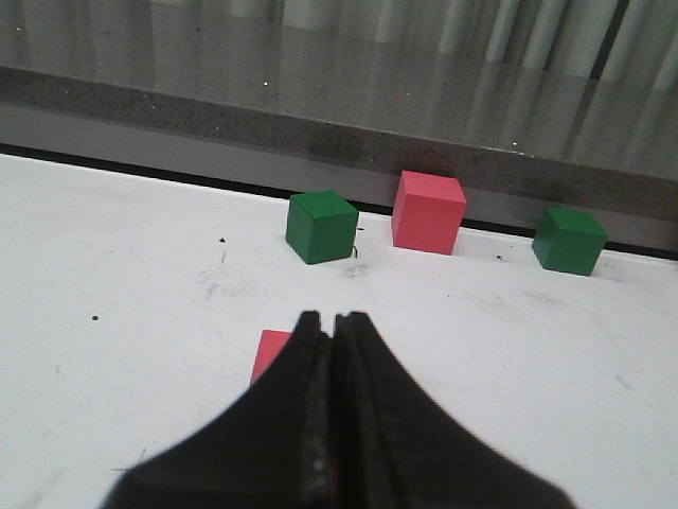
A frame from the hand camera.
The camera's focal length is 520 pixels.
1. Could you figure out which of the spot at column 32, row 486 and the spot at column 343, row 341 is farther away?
The spot at column 32, row 486.
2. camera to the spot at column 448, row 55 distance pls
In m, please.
1.045 meters.
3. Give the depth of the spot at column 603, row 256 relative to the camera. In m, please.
0.576 meters.
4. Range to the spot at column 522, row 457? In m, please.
0.317 meters.
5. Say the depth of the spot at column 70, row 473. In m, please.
0.263 meters.
